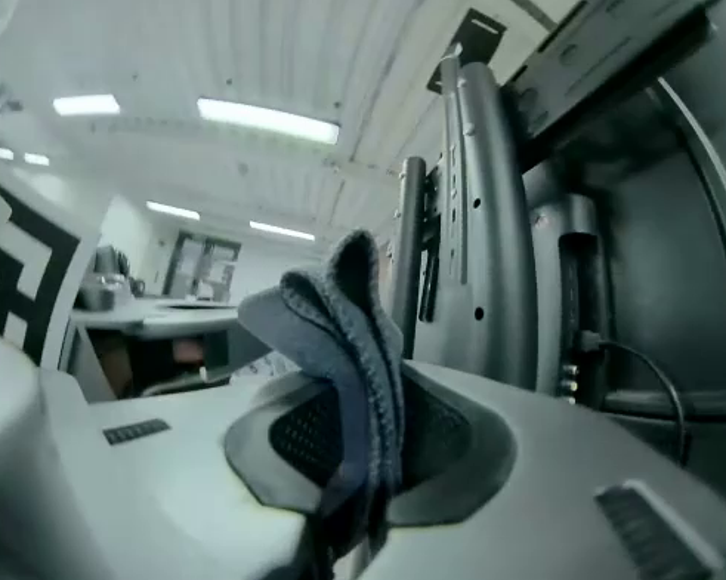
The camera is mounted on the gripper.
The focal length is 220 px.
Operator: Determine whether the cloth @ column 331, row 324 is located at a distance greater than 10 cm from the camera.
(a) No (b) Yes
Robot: a
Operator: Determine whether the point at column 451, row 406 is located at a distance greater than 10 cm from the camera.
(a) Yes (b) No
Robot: b
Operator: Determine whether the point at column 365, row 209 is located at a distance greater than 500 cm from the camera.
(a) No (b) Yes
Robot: a
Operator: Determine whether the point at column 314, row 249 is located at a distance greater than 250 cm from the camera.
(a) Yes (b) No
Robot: a
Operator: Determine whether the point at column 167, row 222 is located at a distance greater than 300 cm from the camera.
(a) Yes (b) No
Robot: a
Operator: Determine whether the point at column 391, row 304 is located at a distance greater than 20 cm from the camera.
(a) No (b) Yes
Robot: b
